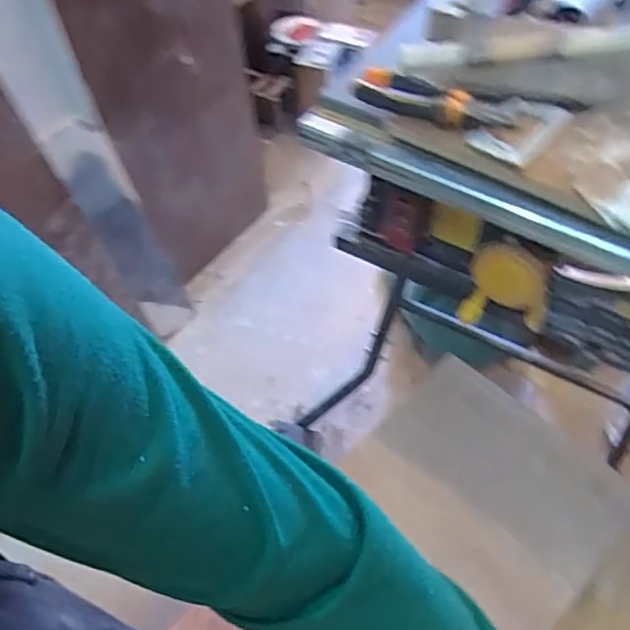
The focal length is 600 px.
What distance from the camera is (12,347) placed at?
194mm

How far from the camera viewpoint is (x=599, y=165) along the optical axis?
61.2cm

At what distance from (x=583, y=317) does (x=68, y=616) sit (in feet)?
2.414

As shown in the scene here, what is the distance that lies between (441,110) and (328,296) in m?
1.007

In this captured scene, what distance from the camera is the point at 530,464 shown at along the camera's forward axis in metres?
0.752

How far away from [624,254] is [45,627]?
67.6 cm

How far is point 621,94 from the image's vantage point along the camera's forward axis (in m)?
0.643

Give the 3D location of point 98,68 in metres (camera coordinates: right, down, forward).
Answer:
(-0.464, -0.526, 1.424)

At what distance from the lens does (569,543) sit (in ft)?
2.279

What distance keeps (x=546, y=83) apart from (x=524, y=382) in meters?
0.848

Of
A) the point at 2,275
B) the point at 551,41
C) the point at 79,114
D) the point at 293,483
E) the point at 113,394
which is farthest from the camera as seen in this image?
the point at 79,114

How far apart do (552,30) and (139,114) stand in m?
1.056

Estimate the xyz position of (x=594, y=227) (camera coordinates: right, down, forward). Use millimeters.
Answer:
(280, -85, 593)

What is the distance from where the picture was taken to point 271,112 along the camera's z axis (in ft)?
7.113

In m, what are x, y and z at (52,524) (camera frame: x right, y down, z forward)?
(-0.105, 0.086, 0.246)

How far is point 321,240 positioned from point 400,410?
1.067 meters

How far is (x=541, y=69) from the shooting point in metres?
0.667

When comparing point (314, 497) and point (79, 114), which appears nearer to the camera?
point (314, 497)

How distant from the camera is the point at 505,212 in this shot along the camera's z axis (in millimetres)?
652

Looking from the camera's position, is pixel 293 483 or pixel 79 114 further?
pixel 79 114

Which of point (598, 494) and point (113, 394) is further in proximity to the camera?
point (598, 494)

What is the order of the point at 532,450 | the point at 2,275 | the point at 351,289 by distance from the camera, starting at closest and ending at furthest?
1. the point at 2,275
2. the point at 532,450
3. the point at 351,289

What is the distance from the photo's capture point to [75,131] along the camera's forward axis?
122.2 centimetres
